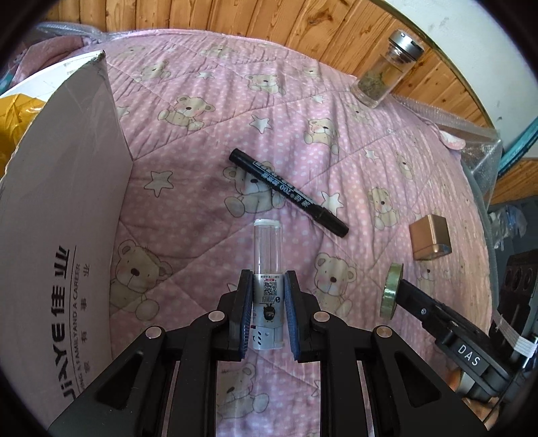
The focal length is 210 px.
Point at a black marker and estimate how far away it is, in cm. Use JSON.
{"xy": [239, 158], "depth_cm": 18.6}
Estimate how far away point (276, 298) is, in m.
0.112
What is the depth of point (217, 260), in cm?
15.9
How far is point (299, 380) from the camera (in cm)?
14.1
